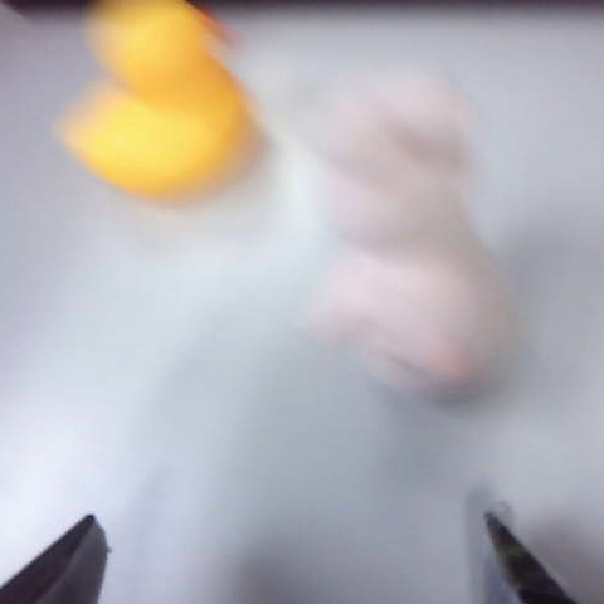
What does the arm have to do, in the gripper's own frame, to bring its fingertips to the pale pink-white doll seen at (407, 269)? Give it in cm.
The gripper should go 2.0cm right, 3.3cm up and 2.8cm forward.
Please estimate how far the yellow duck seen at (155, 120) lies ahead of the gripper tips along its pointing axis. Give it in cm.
9.3cm.
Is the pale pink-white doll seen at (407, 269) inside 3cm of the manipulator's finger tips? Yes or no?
No
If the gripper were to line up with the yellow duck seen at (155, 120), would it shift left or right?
Left, judging by the image.
